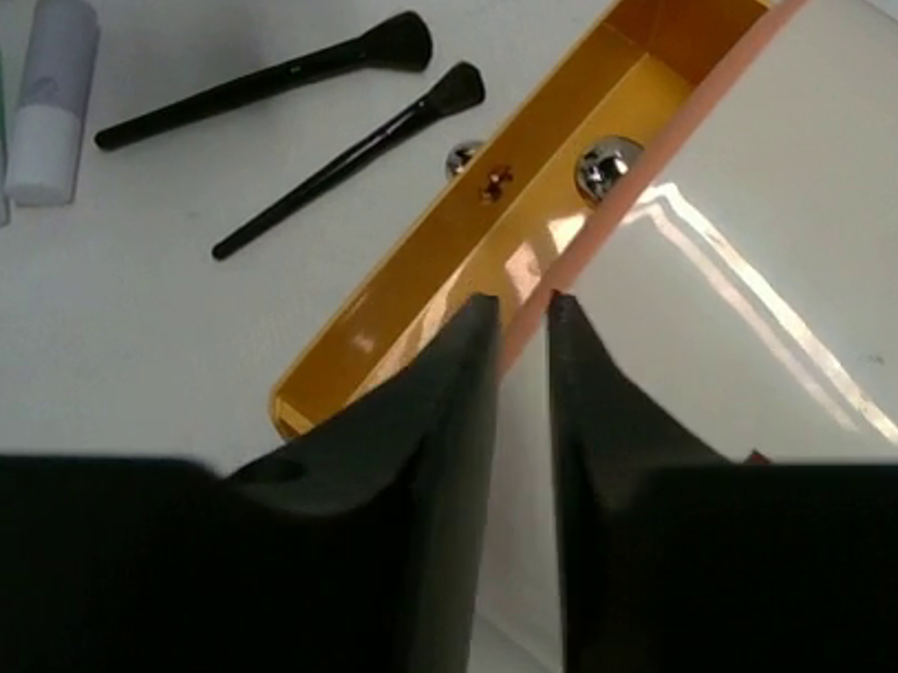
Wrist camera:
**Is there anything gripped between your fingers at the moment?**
No, there is a gap between my fingers and nothing appears to be gripped.

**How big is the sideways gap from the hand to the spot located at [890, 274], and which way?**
right: 0.080 m

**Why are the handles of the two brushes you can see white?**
They aren't white; they're black.

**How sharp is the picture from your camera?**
Somewhat soft and grainy, with blurry gripper fingers.

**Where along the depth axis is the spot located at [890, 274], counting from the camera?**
approx. 0.192 m

